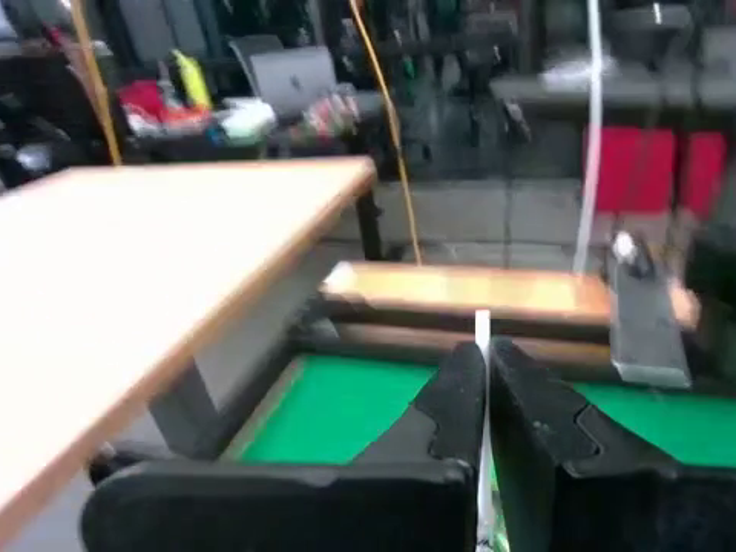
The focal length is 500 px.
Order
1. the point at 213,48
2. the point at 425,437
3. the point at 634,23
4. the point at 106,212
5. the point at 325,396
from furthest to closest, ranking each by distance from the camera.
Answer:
the point at 213,48
the point at 106,212
the point at 634,23
the point at 325,396
the point at 425,437

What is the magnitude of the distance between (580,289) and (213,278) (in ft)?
1.325

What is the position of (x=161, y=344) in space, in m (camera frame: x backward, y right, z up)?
(-0.485, -0.192, -0.064)

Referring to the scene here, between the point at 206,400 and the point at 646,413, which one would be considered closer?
the point at 646,413

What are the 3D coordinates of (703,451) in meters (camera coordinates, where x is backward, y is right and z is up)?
(-0.301, 0.219, -0.115)

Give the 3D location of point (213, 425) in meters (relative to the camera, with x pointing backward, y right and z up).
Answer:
(-0.386, -0.115, -0.113)

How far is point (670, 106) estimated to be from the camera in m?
0.615

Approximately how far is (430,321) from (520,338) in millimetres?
86

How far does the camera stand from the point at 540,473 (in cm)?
6.2

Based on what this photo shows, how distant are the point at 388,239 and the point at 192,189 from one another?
1633 mm

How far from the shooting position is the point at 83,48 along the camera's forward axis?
1743 millimetres

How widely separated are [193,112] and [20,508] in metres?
1.989

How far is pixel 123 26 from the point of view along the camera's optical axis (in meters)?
3.137

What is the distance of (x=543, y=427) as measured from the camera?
65 mm

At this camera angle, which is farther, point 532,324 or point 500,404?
point 532,324

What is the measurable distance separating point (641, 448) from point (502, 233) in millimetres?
2463

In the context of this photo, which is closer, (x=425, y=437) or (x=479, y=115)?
(x=425, y=437)

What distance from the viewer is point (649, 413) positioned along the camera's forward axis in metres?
0.335

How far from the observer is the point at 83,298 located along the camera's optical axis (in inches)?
23.51

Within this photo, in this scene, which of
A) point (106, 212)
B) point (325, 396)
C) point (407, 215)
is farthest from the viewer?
point (407, 215)

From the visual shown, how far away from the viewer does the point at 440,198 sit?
293.6 cm

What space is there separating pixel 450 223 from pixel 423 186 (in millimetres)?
611

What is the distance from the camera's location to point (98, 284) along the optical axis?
62.5cm
